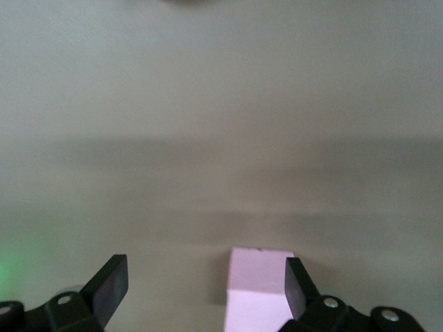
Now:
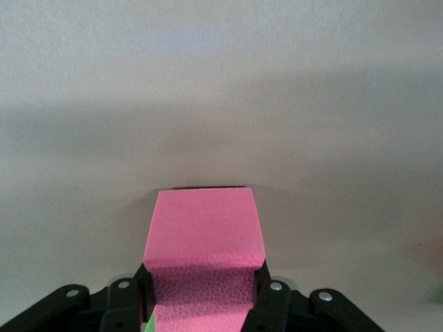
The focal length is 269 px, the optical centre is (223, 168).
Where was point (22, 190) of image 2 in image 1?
[168, 76]
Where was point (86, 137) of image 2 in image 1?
[227, 37]
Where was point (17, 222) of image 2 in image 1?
[156, 104]
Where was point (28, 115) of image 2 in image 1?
[190, 15]
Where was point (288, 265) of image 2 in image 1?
[360, 170]
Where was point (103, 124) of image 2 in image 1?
[242, 27]
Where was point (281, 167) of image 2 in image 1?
[369, 76]
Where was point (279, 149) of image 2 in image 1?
[371, 60]
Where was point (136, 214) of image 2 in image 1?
[248, 106]
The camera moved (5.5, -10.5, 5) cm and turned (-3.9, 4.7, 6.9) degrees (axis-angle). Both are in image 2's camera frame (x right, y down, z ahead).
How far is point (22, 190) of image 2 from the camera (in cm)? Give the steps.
Match in image 1: (168, 76)
Lens distortion: small
With the camera's turn undone = (168, 76) rotated by (3.9, -4.7, -6.9) degrees = (130, 62)
Parallax in y = 62 - 190 = -128 px
Pixels from centre = 62 - 168 = -106 px
Depth = (focal length · move down - pixels from centre · move ahead) / parallax = (269 · (-10.5) - (-106) · 5) / (-128) = (-2824.5 - (-530)) / (-128) = -2294.5 / (-128) = 17.9 cm
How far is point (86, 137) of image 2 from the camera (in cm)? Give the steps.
Match in image 1: (227, 37)
Lens distortion: small
With the camera's turn undone = (227, 37) rotated by (3.9, -4.7, -6.9) degrees = (187, 15)
Parallax in y = 15 - 137 = -122 px
Pixels from centre = 15 - 168 = -153 px
Depth = (focal length · move down - pixels from centre · move ahead) / parallax = (269 · (-10.5) - (-153) · 5) / (-122) = (-2824.5 - (-765)) / (-122) = -2059.5 / (-122) = 16.9 cm
